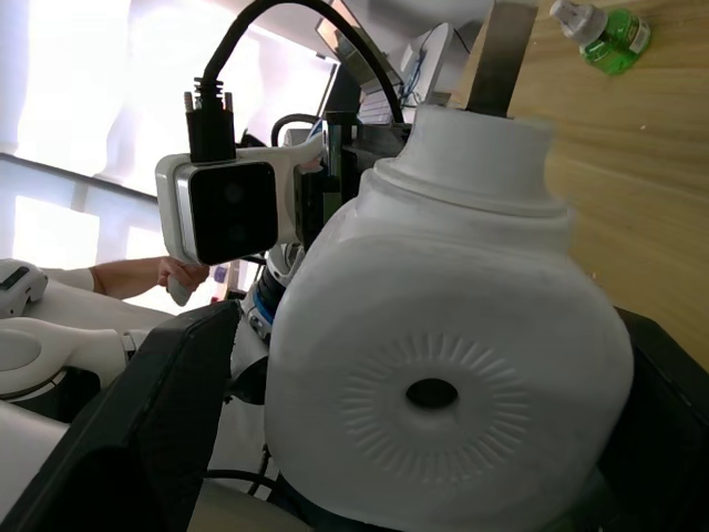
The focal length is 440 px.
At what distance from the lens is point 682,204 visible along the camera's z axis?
0.30 m

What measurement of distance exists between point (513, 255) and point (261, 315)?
11.46 inches

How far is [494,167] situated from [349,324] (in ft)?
0.11

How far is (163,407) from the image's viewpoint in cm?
6.2

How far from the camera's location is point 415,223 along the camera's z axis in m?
0.07

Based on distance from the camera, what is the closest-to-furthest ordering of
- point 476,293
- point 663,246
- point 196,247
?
point 476,293 < point 196,247 < point 663,246

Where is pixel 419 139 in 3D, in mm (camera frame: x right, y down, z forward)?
(10, -20, 67)

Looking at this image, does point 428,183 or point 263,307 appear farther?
point 263,307

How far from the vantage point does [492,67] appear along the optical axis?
71mm

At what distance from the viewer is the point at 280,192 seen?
182 mm

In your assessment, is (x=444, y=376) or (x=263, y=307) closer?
(x=444, y=376)

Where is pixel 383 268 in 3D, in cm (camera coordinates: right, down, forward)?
(0.4, 0.0, 6.7)

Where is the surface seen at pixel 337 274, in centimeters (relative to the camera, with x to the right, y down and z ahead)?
(-0.3, 0.1, 6.7)

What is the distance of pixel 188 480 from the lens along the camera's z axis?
7.2cm

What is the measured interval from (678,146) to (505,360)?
13.32 inches

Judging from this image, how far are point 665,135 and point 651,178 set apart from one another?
34 mm

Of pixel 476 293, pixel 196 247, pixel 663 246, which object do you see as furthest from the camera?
pixel 663 246

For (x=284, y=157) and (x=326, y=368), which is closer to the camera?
(x=326, y=368)

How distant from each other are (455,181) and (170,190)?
0.442ft

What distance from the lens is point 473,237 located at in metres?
0.07

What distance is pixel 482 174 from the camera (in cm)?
6.4

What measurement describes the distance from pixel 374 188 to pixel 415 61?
39.39 inches

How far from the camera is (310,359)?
72 mm
